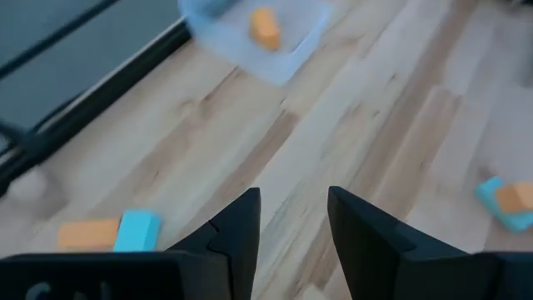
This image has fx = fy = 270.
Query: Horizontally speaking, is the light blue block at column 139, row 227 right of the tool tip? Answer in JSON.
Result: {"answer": false}
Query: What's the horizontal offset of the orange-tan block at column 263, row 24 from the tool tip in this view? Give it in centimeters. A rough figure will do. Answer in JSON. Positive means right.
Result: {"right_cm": -2}
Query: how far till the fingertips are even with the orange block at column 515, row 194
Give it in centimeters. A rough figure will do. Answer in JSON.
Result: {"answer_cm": 17}
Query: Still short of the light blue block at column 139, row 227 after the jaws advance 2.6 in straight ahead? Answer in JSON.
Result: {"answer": true}
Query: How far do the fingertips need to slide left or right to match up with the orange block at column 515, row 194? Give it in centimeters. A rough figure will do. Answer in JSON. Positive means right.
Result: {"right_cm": 26}
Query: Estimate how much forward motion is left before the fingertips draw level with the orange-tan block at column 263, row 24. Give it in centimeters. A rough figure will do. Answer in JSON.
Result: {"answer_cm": 36}
